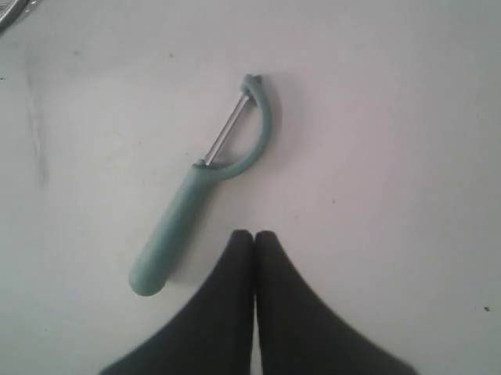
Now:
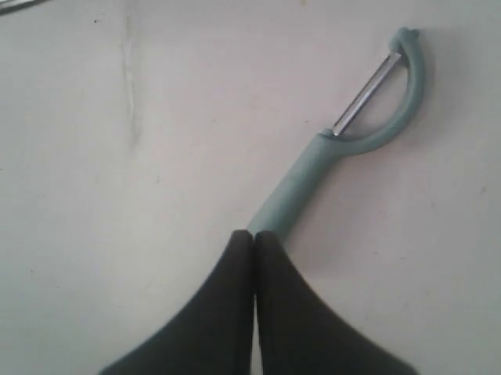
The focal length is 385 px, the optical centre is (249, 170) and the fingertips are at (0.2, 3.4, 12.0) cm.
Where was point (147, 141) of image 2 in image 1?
[54, 179]
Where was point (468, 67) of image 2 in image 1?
[305, 103]
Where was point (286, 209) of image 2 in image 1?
[172, 232]
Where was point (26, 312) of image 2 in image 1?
out of view
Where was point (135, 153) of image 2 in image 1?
[44, 190]
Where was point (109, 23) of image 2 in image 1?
[13, 81]
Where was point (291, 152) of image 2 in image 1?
[174, 181]
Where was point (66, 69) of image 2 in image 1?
out of view
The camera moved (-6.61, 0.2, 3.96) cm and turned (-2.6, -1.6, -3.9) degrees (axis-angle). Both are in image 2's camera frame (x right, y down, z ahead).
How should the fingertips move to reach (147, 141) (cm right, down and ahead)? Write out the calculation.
In image 1: (54, 179)
Lens distortion: small
Without the rotation = (54, 179) rotated by (2.6, 1.6, 3.9) degrees = (68, 149)
Parallax in x = 68 − 147 = -79 px
Pixels from centre = 68 − 249 = -181 px
Depth = (focal length × move right − pixels from centre × move ahead) / parallax = (385 × (-6.61) − (-181) × 3.96) / (-79) = (-2544.85 − (-716.76)) / (-79) = -1828.09 / (-79) = 23.1 cm
Right of the camera = (x − centre x) × depth / focal length = (147 − 249) × 23.1 / 385 = -6.1 cm
Down from the camera = (y − centre y) × depth / focal length = (141 − 170) × 23.1 / 385 = -1.7 cm
Offset = (right, down, depth) − fingertips = (-6.1, -1.7, 23.1) − (0.2, 3.4, 12.0) = (-6.3, -5.1, 11.1) cm
Would the fingertips close on that exact spot? no
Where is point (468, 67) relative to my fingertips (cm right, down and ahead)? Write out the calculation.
In image 1: (305, 103)
Lens distortion: small
Without the rotation = (305, 103) rotated by (2.6, 1.6, 3.9) degrees = (322, 89)
Parallax in x = 322 − 468 = -146 px
Pixels from centre = 322 − 249 = 73 px
Depth = (focal length × move right − pixels from centre × move ahead) / parallax = (385 × (-6.61) − 73 × 3.96) / (-146) = (-2544.85 − 289.08) / (-146) = -2833.93 / (-146) = 19.4 cm
Right of the camera = (x − centre x) × depth / focal length = (468 − 249) × 19.4 / 385 = 11.0 cm
Down from the camera = (y − centre y) × depth / focal length = (67 − 170) × 19.4 / 385 = -5.2 cm
Offset = (right, down, depth) − fingertips = (11.0, -5.2, 19.4) − (0.2, 3.4, 12.0) = (10.8, -8.6, 7.4) cm
Would the fingertips close on that exact spot? no
